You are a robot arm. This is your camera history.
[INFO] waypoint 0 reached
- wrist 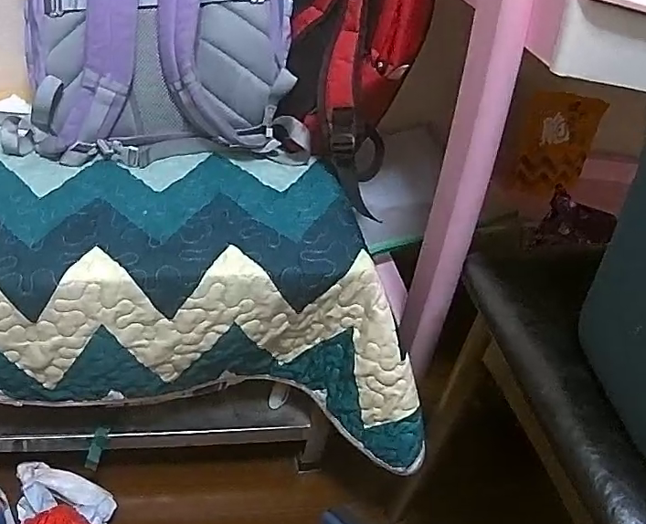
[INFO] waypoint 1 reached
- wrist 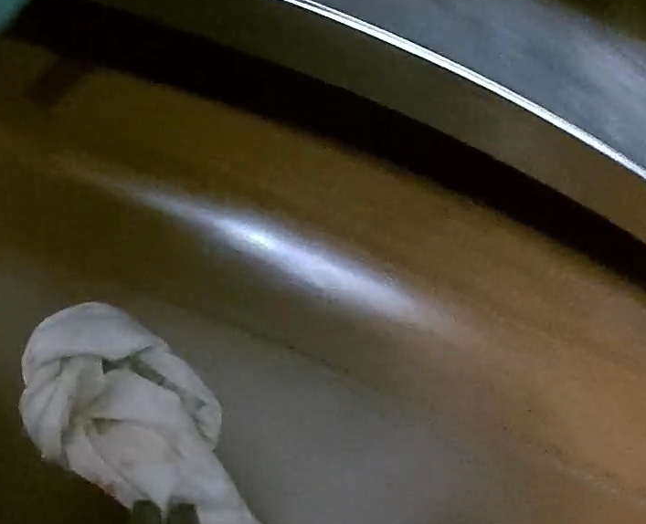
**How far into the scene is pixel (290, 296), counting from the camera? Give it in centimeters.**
24.5 cm

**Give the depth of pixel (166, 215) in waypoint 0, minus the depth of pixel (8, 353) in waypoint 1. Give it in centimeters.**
52.1 cm

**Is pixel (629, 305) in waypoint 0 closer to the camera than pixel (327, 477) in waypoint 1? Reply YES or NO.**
NO

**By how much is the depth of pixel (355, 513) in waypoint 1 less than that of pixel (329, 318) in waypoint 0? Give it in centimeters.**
51.1 cm

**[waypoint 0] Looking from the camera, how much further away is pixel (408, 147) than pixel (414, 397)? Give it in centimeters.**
35.9 cm

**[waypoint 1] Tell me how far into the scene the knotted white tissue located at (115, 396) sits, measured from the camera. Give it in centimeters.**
15.4 cm

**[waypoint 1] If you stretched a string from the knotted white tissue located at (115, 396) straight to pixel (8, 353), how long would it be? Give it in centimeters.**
8.6 cm

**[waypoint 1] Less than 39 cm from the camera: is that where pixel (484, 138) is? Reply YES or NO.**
YES

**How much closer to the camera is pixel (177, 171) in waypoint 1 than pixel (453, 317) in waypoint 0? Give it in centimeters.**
55.7 cm

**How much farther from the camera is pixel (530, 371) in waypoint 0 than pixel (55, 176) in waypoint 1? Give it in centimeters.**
31.5 cm

